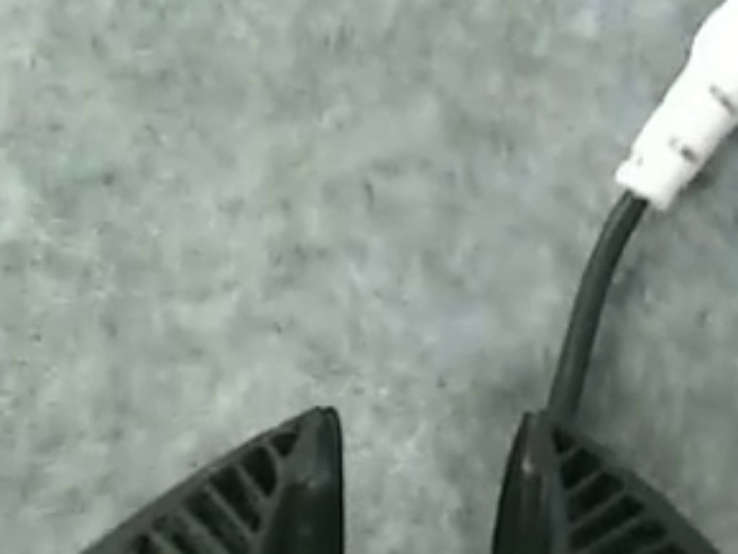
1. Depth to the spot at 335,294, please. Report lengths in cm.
16.4
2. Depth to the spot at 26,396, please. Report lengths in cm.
17.6
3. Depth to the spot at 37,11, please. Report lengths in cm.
18.9
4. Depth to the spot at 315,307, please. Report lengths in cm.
16.5
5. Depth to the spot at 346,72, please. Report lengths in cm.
17.0
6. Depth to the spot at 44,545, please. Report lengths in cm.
17.0
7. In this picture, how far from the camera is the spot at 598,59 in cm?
15.9
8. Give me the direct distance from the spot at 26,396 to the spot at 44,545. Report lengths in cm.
2.2
